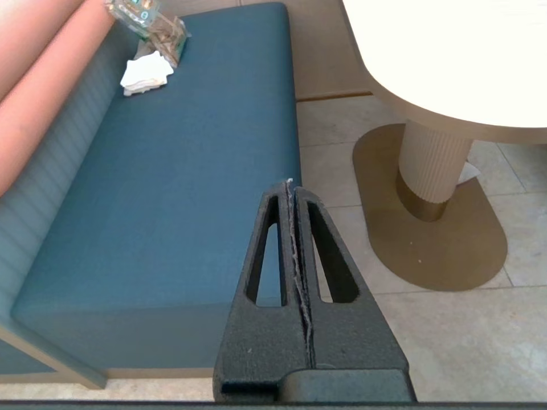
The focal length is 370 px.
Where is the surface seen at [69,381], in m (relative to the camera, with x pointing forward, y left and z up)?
(0.915, 0.520, -0.452)

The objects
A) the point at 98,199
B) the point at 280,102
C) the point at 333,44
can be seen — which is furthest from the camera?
the point at 333,44

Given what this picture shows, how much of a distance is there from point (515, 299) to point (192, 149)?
0.92 meters

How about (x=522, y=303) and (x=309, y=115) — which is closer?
(x=522, y=303)

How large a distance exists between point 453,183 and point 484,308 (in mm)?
345

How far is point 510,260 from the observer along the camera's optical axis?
3.544ft

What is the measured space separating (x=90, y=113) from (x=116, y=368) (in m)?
0.64

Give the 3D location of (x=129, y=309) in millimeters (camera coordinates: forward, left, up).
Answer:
(607, 240, -174)

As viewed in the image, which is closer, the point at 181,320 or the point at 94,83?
the point at 181,320

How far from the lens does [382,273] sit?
108.7cm

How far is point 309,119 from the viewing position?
1581 mm

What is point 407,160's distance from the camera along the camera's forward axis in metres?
1.13

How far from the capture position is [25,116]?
0.67m

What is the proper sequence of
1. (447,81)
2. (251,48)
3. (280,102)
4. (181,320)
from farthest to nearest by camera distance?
(251,48), (280,102), (181,320), (447,81)

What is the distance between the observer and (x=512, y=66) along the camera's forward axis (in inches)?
16.14

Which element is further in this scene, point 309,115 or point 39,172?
point 309,115

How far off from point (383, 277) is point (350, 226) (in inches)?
7.95

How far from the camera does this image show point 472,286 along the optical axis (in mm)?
1029

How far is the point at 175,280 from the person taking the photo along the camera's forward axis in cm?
61.9

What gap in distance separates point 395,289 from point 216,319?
0.60 metres

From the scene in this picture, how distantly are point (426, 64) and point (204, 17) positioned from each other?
111.0 centimetres

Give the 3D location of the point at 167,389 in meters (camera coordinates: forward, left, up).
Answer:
(0.916, 0.266, -0.463)

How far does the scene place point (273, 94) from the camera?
947mm
